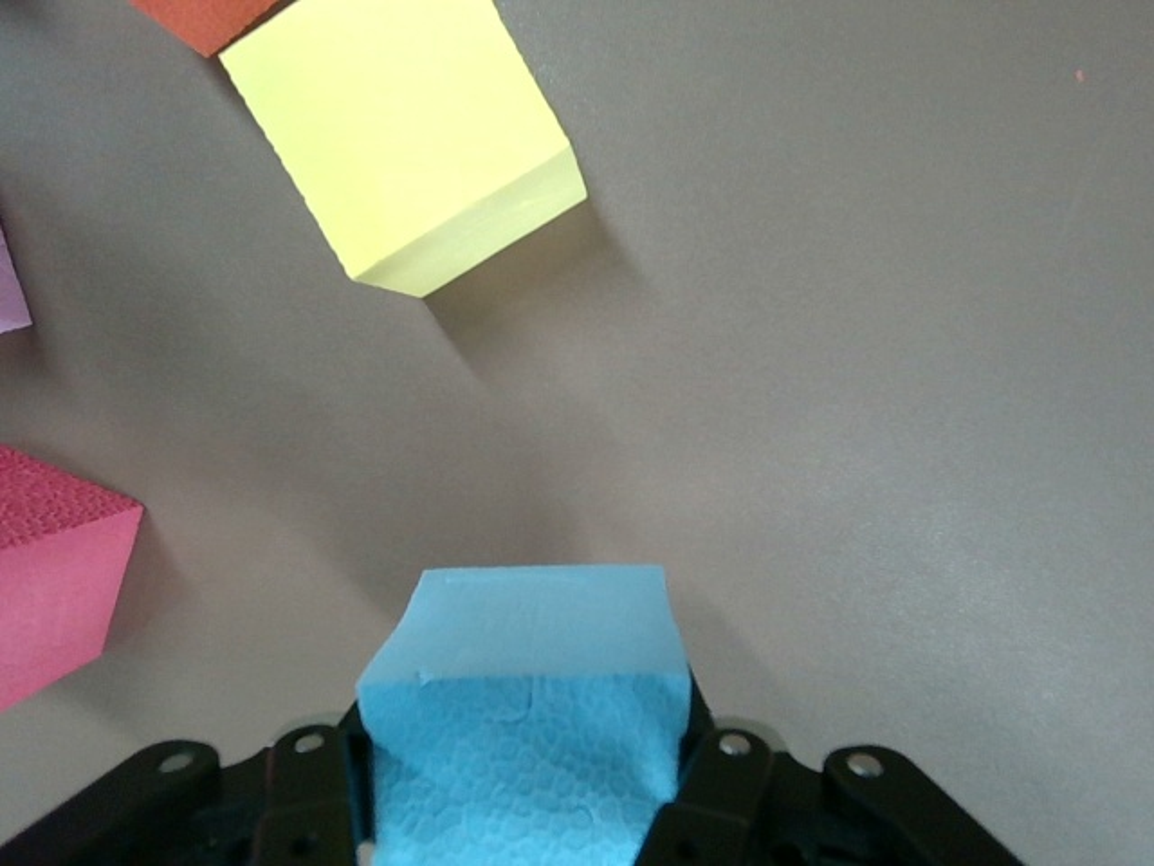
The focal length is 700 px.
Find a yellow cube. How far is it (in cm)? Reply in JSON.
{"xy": [406, 136], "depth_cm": 16.1}
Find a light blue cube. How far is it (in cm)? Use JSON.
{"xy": [525, 706], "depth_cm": 11.6}
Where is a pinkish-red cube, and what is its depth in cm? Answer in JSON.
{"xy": [54, 569], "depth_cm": 21.1}
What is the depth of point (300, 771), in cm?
10.6
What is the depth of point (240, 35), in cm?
22.0
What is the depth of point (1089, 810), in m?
0.230
